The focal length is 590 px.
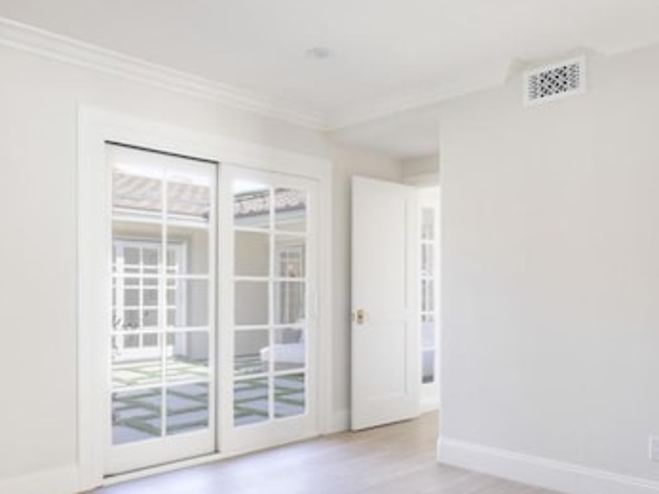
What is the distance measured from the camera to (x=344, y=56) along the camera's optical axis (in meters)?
3.58

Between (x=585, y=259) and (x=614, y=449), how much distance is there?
1.05m

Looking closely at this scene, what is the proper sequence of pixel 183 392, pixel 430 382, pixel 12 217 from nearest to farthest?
pixel 12 217, pixel 183 392, pixel 430 382

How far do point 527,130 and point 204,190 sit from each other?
6.95 ft

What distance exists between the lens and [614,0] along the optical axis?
297cm

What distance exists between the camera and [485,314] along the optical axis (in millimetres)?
3755

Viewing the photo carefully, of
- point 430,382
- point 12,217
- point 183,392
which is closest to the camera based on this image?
point 12,217

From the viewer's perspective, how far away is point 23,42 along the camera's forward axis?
10.5ft

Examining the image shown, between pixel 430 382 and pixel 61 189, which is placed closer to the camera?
pixel 61 189

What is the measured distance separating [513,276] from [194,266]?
2075mm

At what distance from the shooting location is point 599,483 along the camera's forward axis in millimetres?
3167

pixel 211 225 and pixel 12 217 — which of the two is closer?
pixel 12 217

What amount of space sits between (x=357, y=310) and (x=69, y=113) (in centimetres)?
258

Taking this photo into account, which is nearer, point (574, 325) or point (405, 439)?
point (574, 325)

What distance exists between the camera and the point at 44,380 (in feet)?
10.3

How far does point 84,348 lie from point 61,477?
2.39ft

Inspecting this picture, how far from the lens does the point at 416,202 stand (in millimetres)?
5399

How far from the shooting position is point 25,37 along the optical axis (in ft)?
10.4

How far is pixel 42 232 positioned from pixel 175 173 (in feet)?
3.21

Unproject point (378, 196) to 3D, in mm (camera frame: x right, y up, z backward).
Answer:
(412, 411, -5073)

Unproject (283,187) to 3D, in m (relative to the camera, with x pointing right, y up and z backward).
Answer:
(-0.35, 0.44, -4.52)

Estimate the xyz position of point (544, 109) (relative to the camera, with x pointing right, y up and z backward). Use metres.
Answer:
(1.26, 0.80, -3.61)

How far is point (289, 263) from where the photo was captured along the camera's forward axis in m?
4.52
